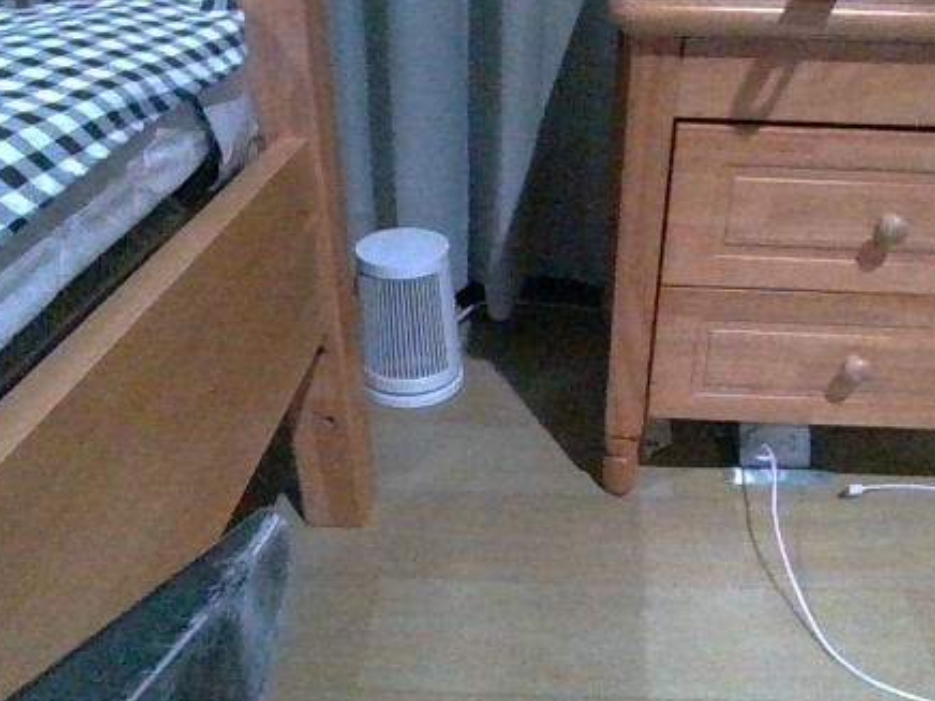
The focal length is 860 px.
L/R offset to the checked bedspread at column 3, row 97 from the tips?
Left: 247 millimeters
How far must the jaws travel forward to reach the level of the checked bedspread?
302 millimeters
